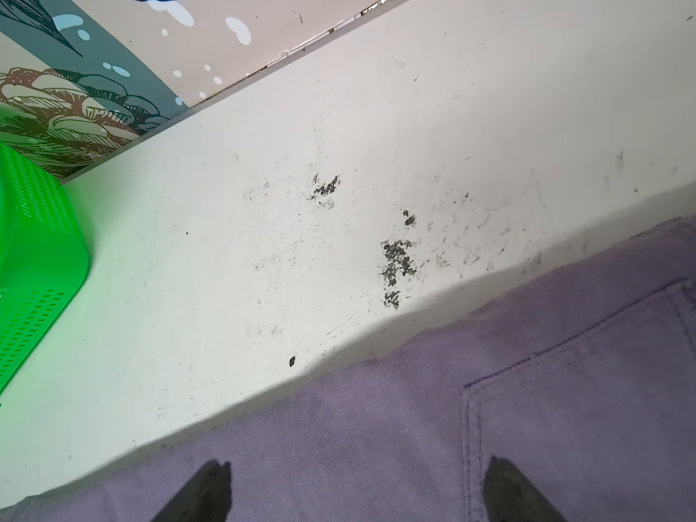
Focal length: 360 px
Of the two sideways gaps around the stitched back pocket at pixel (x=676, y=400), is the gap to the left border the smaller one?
No

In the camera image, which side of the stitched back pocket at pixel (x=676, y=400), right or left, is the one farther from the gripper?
Right

